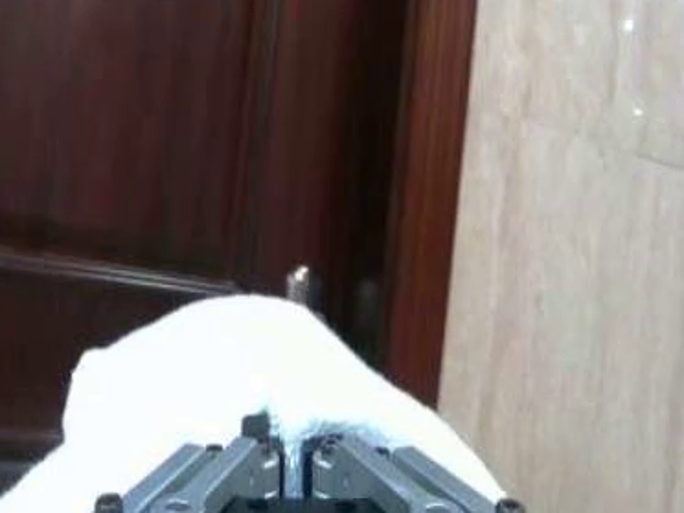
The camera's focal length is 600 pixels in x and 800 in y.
deeper object, point (510, 148) vs point (50, 287):
point (510, 148)
depth excess of point (361, 125) over point (35, 289):
14.4 cm
closer one (point (592, 429), point (252, 250)):
point (252, 250)
point (403, 17) observed depth:
67.9 cm
